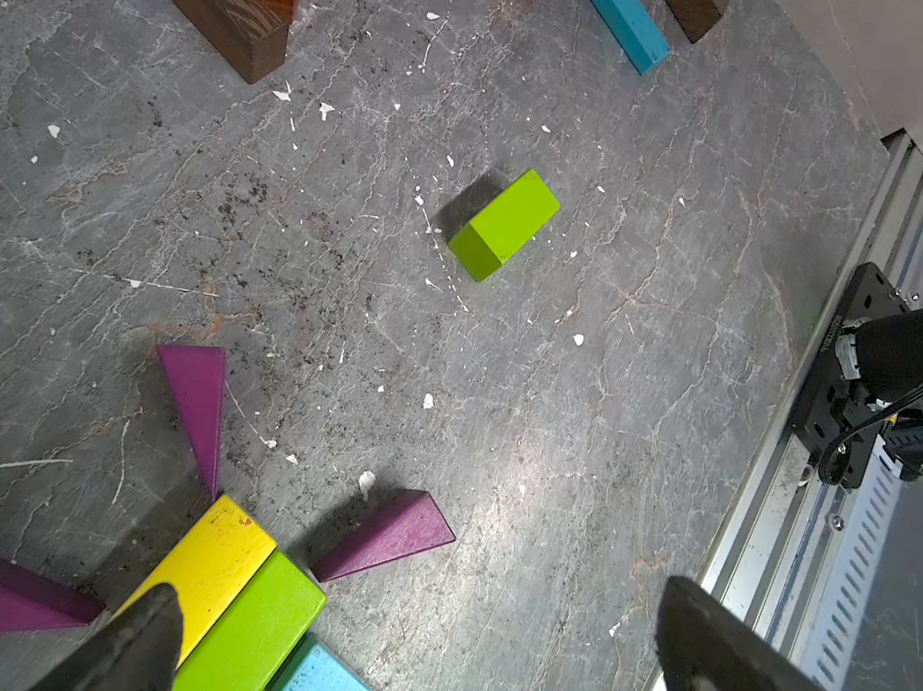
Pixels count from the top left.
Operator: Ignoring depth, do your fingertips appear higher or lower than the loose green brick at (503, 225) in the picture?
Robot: lower
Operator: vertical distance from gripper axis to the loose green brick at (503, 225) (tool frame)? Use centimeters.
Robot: 2 up
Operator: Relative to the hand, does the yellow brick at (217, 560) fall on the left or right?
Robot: left
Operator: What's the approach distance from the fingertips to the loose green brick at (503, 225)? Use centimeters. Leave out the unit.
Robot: 21
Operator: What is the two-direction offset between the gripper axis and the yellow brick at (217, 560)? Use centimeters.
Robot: 8 left, 7 down
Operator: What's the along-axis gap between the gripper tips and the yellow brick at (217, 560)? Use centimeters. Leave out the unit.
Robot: 7
